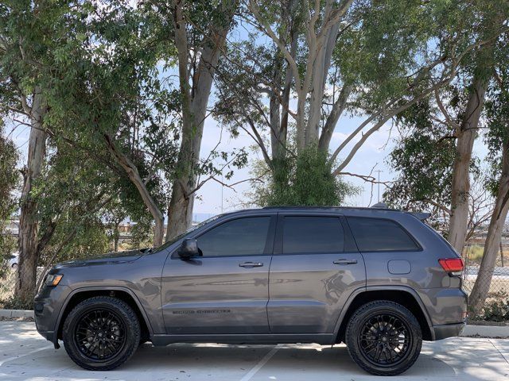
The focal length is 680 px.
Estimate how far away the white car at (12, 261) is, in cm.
1596.9
